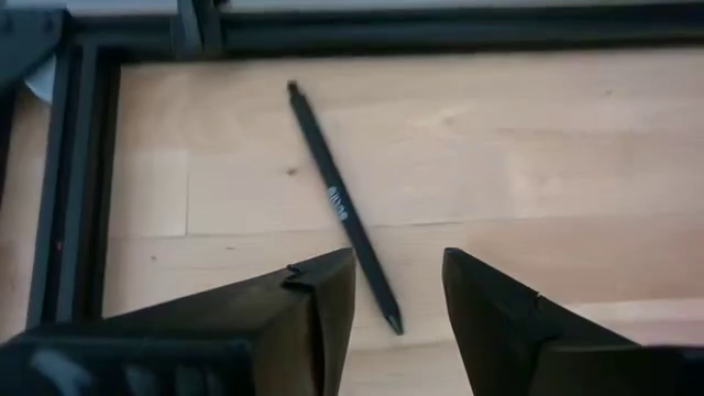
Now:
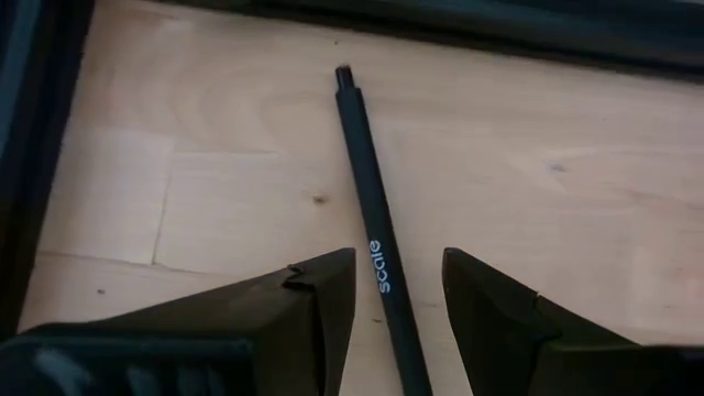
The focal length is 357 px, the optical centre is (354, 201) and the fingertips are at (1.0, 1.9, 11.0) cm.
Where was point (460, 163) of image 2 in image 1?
[382, 130]
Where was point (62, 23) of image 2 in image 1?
[104, 92]
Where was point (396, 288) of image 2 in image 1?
[351, 216]
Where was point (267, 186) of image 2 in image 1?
[254, 170]
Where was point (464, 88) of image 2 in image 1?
[375, 81]
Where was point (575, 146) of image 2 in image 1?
[459, 106]
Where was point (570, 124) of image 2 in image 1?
[452, 92]
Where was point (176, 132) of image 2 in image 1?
[188, 145]
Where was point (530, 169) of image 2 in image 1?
[431, 126]
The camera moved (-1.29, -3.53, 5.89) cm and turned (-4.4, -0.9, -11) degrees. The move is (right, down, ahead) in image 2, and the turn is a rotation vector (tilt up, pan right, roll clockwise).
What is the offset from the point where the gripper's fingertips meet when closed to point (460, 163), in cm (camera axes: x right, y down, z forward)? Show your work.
In image 1: (382, 130)
Lens distortion: small
Without the rotation = (382, 130) rotated by (4.4, 0.9, 11) degrees = (404, 108)
Shift in x = 404 - 460 = -56 px
Pixels from centre = 404 - 354 = 50 px
Depth = (focal length * move right - pixels from centre * move ahead) / shift = (357 * (-1.29) - 50 * 5.89) / (-56) = (-460.53 - 294.5) / (-56) = -755.03 / (-56) = 13.5 cm
Right of the camera = (x - centre x) * depth / focal length = (460 - 354) * 13.5 / 357 = 4.0 cm
Down from the camera = (y - centre y) * depth / focal length = (163 - 201) * 13.5 / 357 = -1.4 cm
Offset = (right, down, depth) - fingertips = (4.0, -1.4, 13.5) - (1.0, 1.9, 11.0) = (3.0, -3.3, 2.5) cm
If I closed now, would that point be between the fingertips? no
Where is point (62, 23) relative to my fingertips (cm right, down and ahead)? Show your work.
In image 1: (104, 92)
Lens distortion: small
Without the rotation = (104, 92) rotated by (4.4, 0.9, 11) degrees = (133, 16)
Shift in x = 133 - 62 = 71 px
Pixels from centre = 133 - 354 = -221 px
Depth = (focal length * move right - pixels from centre * move ahead) / shift = (357 * (-1.29) - (-221) * 5.89) / 71 = (-460.53 - (-1301.69)) / 71 = 841.16 / 71 = 11.8 cm
Right of the camera ≈ -9.8 cm
Down from the camera ≈ -6.0 cm
Offset = (right, down, depth) - fingertips = (-9.8, -6.0, 11.8) - (1.0, 1.9, 11.0) = (-10.8, -7.9, 0.8) cm
If I closed now, would that point be between the fingertips? no
